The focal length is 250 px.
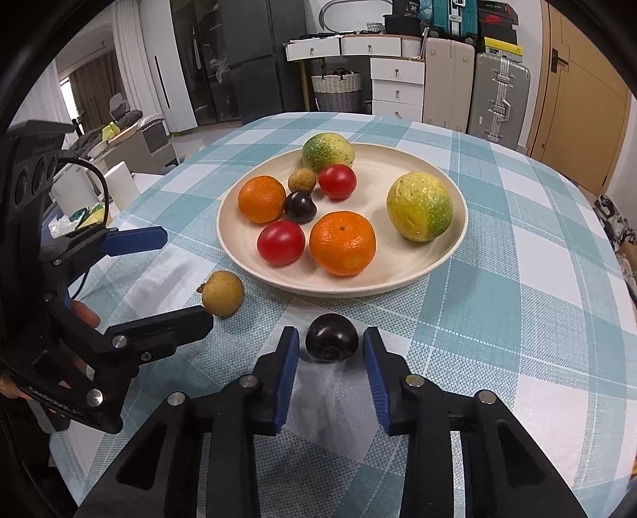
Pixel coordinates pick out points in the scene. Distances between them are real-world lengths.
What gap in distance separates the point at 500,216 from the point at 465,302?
13.2cm

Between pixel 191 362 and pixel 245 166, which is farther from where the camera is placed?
pixel 245 166

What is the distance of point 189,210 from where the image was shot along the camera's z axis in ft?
0.85

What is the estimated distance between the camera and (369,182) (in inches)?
9.58

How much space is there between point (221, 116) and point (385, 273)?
2.94 meters

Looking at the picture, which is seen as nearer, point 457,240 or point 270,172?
point 457,240

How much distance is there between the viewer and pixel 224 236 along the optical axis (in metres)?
0.17

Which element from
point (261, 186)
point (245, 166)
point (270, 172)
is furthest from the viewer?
point (245, 166)

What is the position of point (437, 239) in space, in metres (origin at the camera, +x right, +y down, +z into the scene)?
(0.086, -0.029, 0.181)

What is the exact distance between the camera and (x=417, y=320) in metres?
0.15

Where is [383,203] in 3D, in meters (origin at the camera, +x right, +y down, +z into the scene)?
(0.051, -0.068, 0.221)

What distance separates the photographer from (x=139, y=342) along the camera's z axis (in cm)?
7.7

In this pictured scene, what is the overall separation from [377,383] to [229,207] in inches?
7.43

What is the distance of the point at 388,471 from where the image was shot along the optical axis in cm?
9.5

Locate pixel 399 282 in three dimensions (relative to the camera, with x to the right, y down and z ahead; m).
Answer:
(0.039, 0.004, 0.132)

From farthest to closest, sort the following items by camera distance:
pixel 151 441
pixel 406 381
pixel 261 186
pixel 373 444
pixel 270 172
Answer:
pixel 270 172
pixel 261 186
pixel 373 444
pixel 406 381
pixel 151 441

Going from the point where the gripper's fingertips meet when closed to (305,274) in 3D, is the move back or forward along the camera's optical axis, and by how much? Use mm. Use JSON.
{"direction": "forward", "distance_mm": 44}

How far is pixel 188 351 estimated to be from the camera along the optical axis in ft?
0.48

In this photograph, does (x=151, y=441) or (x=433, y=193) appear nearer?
(x=151, y=441)

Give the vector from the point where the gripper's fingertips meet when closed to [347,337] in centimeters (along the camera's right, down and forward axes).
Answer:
(0.8, -0.5, -0.7)

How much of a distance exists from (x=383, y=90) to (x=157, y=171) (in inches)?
62.31

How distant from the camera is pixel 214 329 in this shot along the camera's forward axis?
0.508ft

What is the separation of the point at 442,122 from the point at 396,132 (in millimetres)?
1453

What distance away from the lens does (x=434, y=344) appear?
13.8cm

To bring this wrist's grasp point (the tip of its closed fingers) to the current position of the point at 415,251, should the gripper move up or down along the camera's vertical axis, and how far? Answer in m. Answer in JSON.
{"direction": "up", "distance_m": 0.055}

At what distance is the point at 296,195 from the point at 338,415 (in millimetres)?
166

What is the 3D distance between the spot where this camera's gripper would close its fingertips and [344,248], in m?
0.06
